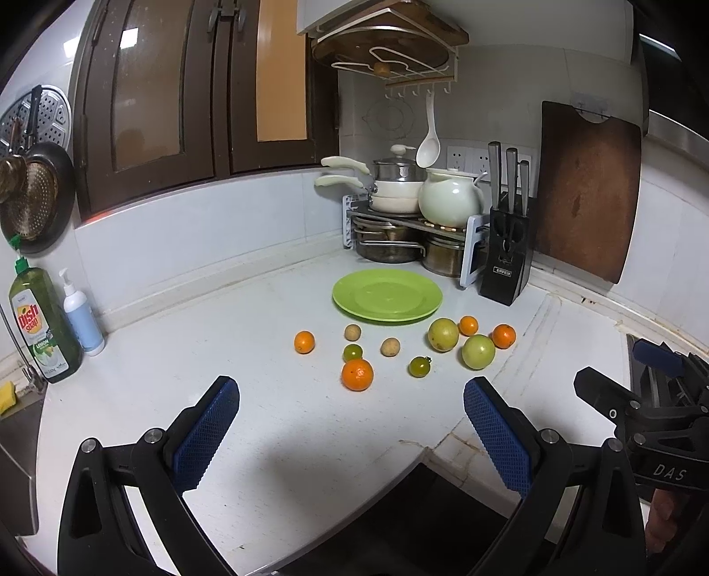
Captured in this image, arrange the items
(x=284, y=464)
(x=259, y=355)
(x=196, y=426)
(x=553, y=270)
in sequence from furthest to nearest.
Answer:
1. (x=553, y=270)
2. (x=259, y=355)
3. (x=284, y=464)
4. (x=196, y=426)

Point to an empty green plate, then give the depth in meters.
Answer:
(388,295), 0.560 meters

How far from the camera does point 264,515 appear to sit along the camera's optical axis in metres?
0.190

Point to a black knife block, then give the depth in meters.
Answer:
[505,261], 0.502 meters

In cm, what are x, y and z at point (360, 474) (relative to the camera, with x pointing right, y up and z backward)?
(0.9, -17.7, -23.6)

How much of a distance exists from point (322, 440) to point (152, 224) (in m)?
0.541

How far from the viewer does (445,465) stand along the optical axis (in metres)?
0.243

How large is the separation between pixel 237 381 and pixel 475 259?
0.559 meters

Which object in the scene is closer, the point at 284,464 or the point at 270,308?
the point at 284,464

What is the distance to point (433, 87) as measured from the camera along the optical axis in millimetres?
527

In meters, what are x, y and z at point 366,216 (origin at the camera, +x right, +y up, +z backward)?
(0.041, 0.223, -0.704)

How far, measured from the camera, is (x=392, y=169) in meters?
0.644

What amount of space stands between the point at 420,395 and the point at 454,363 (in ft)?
0.279

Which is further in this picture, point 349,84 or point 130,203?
point 349,84

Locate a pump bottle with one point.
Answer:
[82,321]

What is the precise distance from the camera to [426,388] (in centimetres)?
33.8

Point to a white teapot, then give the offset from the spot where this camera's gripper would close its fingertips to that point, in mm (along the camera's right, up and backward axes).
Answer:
(449, 200), offset (208, 247, -396)

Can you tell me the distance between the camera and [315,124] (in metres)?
0.691

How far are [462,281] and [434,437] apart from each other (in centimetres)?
38.2

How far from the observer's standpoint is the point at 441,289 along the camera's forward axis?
1.942 ft

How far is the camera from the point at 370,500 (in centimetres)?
21.2
